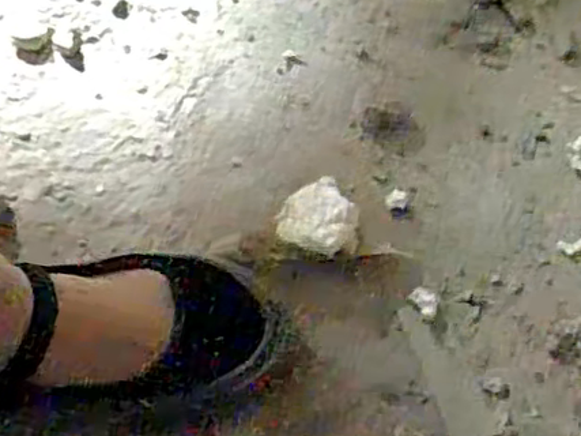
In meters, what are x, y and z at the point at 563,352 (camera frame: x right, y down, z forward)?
(0.171, 0.084, 0.510)

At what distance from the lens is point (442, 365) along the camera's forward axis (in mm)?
506

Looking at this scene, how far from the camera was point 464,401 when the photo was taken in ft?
1.628

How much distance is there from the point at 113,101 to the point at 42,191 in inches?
3.36

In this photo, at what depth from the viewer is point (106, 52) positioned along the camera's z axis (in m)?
0.624

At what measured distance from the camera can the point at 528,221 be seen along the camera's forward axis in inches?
21.77

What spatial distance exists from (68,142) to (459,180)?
0.276 metres

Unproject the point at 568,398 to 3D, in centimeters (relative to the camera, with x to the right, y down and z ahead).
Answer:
(16.8, 10.9, 49.4)

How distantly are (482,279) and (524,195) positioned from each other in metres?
0.074

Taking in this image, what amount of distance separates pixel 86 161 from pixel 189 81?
99 mm

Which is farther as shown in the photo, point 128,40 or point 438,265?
point 128,40

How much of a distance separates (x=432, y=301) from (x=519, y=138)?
0.487ft

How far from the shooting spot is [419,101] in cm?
60.7

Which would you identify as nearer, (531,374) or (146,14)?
(531,374)

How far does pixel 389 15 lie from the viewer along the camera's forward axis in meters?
0.648

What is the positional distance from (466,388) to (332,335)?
0.087 metres

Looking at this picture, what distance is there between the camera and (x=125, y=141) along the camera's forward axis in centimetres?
58.8

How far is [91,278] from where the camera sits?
0.475 meters

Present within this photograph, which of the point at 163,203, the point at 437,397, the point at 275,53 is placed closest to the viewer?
the point at 437,397

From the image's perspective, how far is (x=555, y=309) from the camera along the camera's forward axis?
523 millimetres

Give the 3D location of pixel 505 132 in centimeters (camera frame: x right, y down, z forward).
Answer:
(15.5, -6.1, 59.0)

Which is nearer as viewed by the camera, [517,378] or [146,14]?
[517,378]

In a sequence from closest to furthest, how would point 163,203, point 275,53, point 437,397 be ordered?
point 437,397
point 163,203
point 275,53
